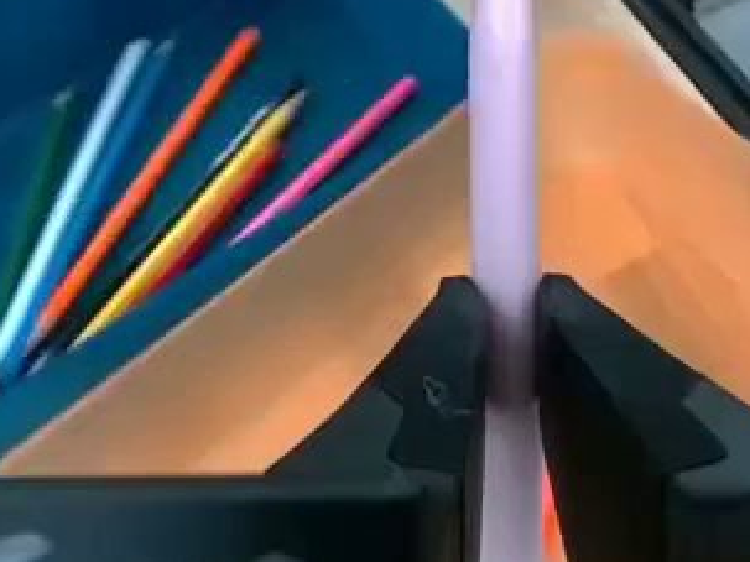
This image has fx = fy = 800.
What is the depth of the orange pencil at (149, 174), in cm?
35.3
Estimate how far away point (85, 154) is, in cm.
36.0
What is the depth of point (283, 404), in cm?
29.5
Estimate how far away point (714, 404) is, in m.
0.070
